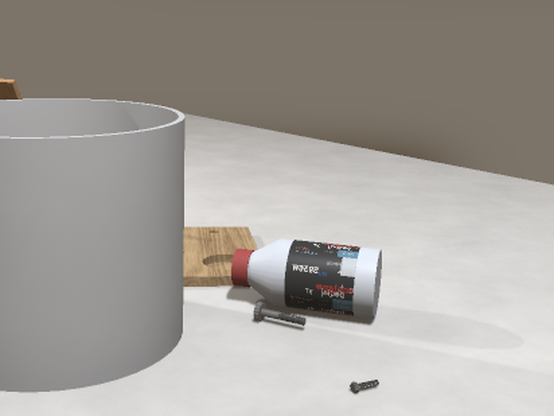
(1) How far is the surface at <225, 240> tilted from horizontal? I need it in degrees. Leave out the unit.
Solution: 0
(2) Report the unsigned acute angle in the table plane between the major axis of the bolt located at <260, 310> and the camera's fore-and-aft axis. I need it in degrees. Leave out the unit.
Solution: 66
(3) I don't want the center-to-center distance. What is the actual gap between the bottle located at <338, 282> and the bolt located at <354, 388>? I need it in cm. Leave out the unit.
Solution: 9.0
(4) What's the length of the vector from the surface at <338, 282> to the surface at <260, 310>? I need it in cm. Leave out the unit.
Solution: 6.2
